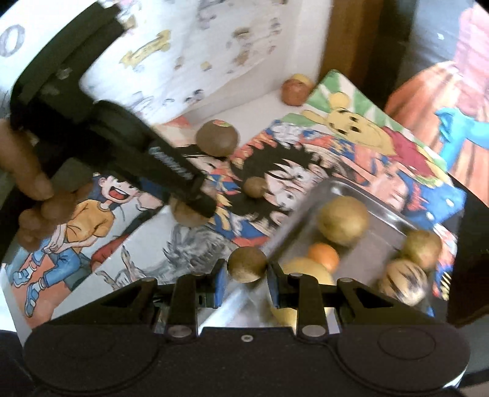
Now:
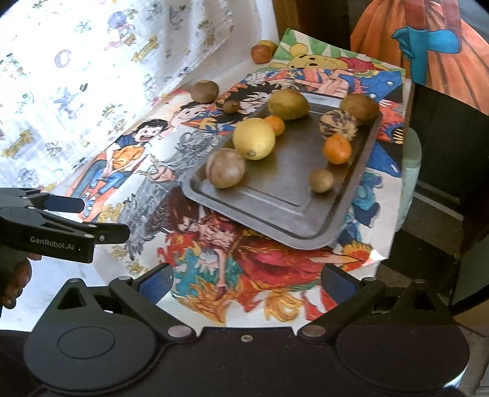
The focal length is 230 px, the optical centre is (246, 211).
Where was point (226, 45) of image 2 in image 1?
[256, 69]
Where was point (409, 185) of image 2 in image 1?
hidden
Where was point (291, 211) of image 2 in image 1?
out of view
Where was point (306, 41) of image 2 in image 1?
[350, 92]
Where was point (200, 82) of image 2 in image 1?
[216, 124]
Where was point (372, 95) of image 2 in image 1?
[429, 216]
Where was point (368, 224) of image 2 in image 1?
out of view
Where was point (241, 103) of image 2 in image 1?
[269, 178]
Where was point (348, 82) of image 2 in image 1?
[407, 186]
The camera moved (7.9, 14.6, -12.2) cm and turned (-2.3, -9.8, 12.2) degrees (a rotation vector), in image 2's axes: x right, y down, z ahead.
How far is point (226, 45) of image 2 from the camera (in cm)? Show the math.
In image 1: (256, 69)
Lens distortion: too large to triangulate
Estimated depth ≈ 50.9 cm
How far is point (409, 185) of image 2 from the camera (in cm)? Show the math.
In image 1: hidden, so can't triangulate
Estimated depth ≈ 64.3 cm
